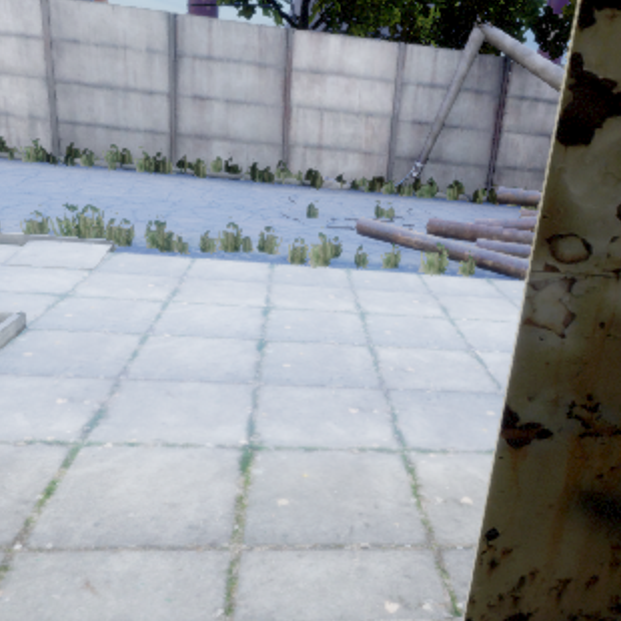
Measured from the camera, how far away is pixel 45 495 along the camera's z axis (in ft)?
11.5

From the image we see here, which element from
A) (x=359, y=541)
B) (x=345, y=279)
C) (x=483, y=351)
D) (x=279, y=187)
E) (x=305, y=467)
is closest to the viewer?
(x=359, y=541)

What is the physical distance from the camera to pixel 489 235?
37.0 feet

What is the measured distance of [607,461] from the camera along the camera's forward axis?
2.15 m

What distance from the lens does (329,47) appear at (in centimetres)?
1741

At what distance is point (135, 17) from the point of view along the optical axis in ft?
56.2

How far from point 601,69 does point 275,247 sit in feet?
26.9

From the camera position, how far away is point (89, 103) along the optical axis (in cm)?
1770

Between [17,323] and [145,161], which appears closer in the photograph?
[17,323]

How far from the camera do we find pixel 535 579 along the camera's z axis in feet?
7.53

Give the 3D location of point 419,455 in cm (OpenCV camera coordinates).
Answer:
(73, 96, 406)

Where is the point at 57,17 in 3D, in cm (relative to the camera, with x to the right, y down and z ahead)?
(-592, -695, 1713)

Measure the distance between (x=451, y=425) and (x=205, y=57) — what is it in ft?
50.2

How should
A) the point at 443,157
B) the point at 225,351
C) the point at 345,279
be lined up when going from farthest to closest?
the point at 443,157
the point at 345,279
the point at 225,351

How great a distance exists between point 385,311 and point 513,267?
2836mm

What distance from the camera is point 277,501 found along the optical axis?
352cm

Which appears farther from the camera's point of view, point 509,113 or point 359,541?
point 509,113

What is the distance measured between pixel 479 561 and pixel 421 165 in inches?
643

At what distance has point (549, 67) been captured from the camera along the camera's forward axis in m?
16.4

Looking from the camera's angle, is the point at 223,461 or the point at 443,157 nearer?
the point at 223,461

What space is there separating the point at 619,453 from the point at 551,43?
24509 mm

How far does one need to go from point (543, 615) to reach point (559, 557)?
283 millimetres

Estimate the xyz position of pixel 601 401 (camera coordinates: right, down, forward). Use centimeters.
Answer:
(101, 32, 208)
